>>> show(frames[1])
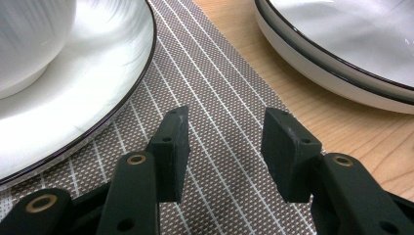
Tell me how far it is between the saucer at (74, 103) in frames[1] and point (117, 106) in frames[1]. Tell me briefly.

~4.5 centimeters

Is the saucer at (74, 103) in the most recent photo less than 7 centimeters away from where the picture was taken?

nope

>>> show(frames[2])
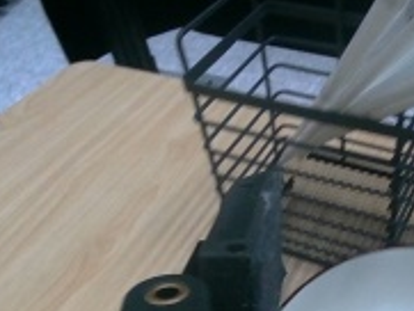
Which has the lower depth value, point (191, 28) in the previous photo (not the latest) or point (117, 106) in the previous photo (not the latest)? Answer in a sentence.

Point (117, 106) in the previous photo (not the latest) sits closer.

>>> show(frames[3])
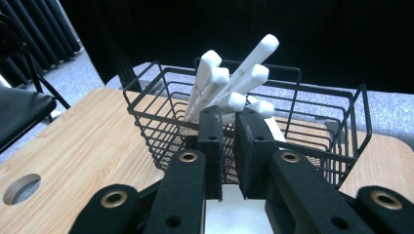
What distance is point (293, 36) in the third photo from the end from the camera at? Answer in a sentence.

Its depth is about 12.0 centimeters.

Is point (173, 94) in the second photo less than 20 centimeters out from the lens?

nope

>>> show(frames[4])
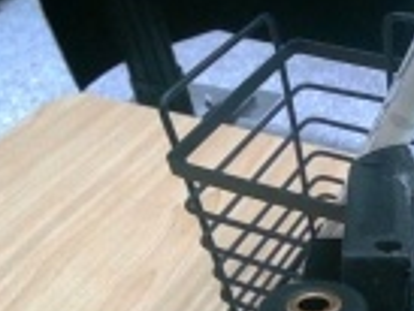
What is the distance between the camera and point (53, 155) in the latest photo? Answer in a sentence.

It's 47.8 centimeters away.

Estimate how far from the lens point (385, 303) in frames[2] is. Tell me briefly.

17.0 centimeters.

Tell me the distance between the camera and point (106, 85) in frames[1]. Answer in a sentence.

The depth is 12.3 centimeters.

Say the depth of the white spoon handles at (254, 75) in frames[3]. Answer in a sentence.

Its depth is about 9.1 centimeters.

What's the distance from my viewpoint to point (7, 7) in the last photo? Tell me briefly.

About 239.5 centimeters.

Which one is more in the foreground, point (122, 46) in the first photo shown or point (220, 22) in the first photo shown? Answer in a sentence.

That's point (122, 46) in the first photo shown.

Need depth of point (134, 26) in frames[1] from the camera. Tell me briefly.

13.8 centimeters, roughly.

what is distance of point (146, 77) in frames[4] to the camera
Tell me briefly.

Roughly 153.2 centimeters from the viewpoint.

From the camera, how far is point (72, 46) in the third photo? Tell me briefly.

Estimated at 207.8 centimeters.

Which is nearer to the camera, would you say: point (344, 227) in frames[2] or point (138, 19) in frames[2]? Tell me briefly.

Should be point (344, 227) in frames[2].

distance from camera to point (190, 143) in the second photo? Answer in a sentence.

The depth is 40.9 centimeters.

